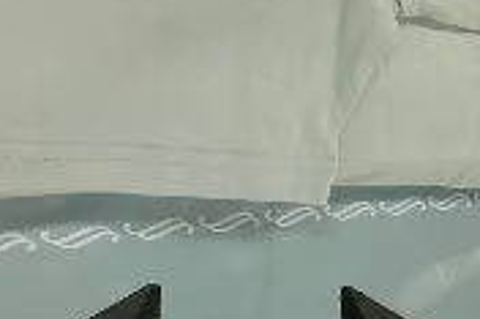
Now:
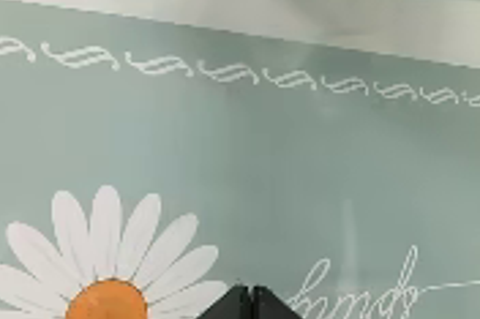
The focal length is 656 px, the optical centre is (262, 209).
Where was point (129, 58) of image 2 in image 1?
[129, 230]
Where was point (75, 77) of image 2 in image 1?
[77, 259]
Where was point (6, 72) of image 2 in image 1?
[10, 267]
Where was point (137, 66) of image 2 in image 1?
[138, 236]
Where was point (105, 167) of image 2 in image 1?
out of view
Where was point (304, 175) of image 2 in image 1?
[308, 304]
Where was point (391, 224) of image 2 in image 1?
out of view
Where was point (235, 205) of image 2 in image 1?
out of view
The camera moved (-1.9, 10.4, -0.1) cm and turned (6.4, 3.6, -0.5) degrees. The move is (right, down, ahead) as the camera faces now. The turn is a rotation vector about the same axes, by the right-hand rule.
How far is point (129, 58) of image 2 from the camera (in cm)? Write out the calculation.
Same point in image 1: (129, 230)
Lens distortion: small
Without the rotation = (129, 230) rotated by (-6.4, -3.6, 0.5) degrees = (83, 303)
Disparity in y = 303 - 58 = 245 px
Pixels from centre = 303 - 209 = 94 px
Depth = (focal length · move down - pixels from centre · move ahead) / disparity = (656 · 10.4 - 94 · (-0.1)) / 245 = (6822.4 - (-9.4)) / 245 = 6831.8 / 245 = 27.9 cm
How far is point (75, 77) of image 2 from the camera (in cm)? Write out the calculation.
Same point in image 1: (77, 259)
Lens distortion: small
Without the rotation = (77, 259) rotated by (-6.4, -3.6, 0.5) degrees = (28, 334)
Disparity in y = 334 - 77 = 257 px
Pixels from centre = 334 - 209 = 125 px
Depth = (focal length · move down - pixels from centre · move ahead) / disparity = (656 · 10.4 - 125 · (-0.1)) / 257 = (6822.4 - (-12.5)) / 257 = 6834.9 / 257 = 26.6 cm
